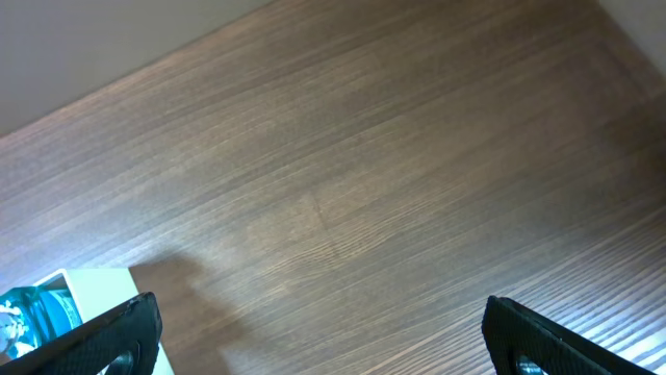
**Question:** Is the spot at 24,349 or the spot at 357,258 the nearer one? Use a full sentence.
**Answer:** Out of the spot at 24,349 and the spot at 357,258, closest to the camera is the spot at 24,349.

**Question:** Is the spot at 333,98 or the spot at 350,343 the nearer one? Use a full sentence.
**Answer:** Out of the spot at 333,98 and the spot at 350,343, closest to the camera is the spot at 350,343.

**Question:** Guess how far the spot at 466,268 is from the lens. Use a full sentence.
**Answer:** The picture puts the spot at 466,268 at a depth of 40.7cm.

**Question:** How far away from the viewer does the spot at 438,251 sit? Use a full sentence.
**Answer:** The camera's distance to the spot at 438,251 comes out to 41.3cm.

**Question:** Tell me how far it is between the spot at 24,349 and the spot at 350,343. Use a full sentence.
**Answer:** A straight line from the spot at 24,349 to the spot at 350,343 would be 30.8cm long.

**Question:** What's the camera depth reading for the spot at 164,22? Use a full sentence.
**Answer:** Looking through the camera, the spot at 164,22 is about 45.4cm away.

